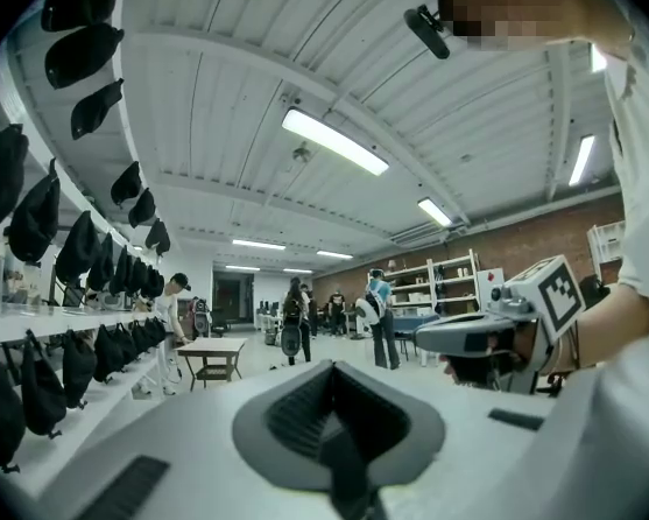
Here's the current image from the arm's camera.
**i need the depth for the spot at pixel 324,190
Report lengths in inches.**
110 in

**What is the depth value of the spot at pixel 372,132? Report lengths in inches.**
59 in

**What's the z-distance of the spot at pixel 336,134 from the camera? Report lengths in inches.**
55 in

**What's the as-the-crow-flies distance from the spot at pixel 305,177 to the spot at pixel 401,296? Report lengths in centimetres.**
369 cm

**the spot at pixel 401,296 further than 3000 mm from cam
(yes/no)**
yes

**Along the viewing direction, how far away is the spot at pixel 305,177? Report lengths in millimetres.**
2494 mm

